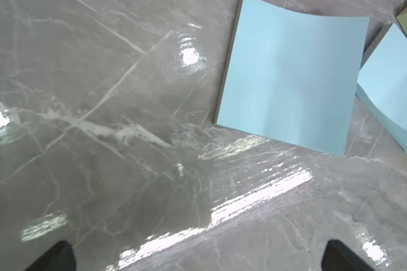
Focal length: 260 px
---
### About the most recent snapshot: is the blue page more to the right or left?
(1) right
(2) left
(1) right

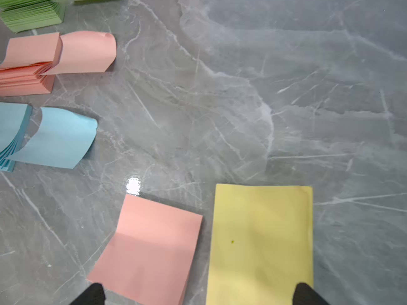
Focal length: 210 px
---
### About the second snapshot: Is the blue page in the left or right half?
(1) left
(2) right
(1) left

